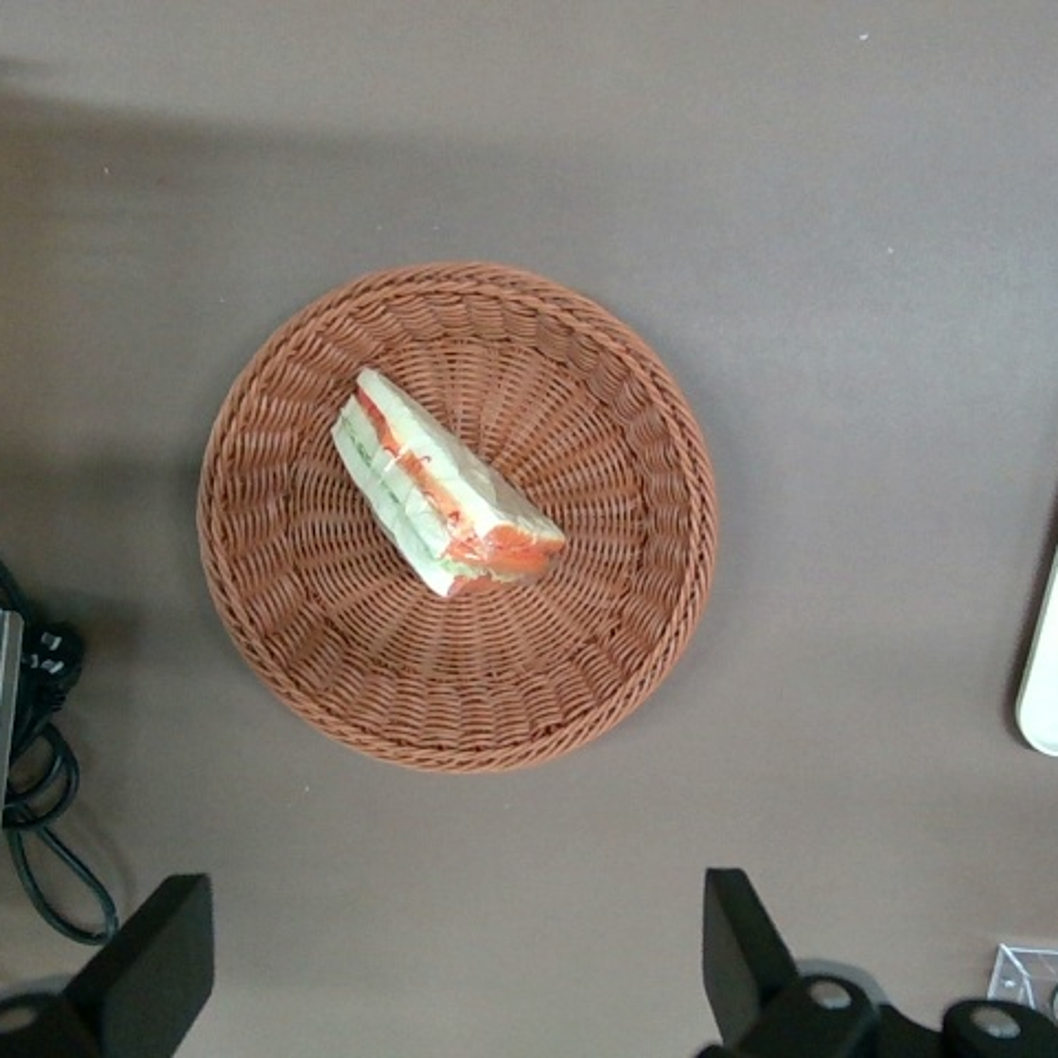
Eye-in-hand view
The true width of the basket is 0.290 metres.
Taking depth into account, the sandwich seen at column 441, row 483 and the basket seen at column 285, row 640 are 0.164 metres apart.
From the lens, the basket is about 0.509 metres away.
